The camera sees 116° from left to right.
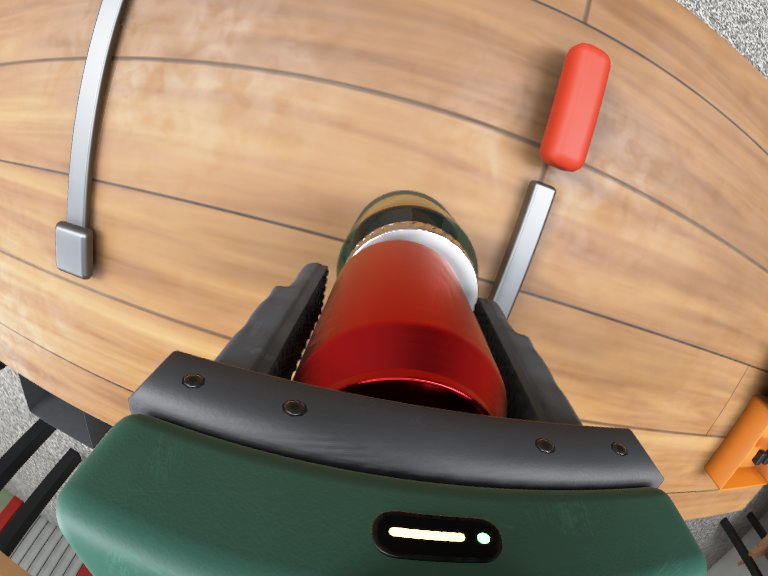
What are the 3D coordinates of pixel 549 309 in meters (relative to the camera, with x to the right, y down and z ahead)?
(0.160, 0.021, 0.344)

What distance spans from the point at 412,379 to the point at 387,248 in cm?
9.2

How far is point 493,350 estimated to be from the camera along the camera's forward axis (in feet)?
0.469

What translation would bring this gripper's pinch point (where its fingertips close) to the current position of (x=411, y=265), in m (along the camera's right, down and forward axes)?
(0.003, -0.016, -0.043)

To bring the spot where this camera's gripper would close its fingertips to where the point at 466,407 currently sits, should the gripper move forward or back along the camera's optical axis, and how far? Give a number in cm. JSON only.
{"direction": "back", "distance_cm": 9.7}

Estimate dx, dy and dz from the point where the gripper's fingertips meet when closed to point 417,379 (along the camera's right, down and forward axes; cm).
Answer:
(0.0, 1.3, -10.3)

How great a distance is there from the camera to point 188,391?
0.062 meters

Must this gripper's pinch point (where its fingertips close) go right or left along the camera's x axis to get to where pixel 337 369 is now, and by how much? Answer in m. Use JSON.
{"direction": "left", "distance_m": 0.019}

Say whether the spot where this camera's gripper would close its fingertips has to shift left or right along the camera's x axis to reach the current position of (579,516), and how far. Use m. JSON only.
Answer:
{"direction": "right", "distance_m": 0.025}

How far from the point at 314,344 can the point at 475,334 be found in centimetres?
4.6

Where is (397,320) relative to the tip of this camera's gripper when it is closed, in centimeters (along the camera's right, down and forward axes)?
(-0.4, 0.1, -8.9)

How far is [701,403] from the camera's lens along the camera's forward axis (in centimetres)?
38.8

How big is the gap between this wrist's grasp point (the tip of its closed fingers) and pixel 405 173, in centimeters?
15.9

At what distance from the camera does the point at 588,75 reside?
0.228m

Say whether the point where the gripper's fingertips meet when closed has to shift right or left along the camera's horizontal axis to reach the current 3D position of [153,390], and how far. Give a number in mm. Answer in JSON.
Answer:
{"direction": "left", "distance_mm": 50}

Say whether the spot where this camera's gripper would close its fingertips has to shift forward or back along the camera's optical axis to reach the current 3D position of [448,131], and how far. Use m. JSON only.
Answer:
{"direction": "forward", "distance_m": 0.107}

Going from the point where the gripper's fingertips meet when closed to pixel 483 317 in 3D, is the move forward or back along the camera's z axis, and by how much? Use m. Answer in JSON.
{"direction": "back", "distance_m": 0.019}

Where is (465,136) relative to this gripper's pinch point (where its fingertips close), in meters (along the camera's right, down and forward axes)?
(0.060, -0.133, 0.107)

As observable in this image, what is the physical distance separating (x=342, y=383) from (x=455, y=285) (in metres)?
0.075

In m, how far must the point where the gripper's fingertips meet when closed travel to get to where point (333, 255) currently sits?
0.160
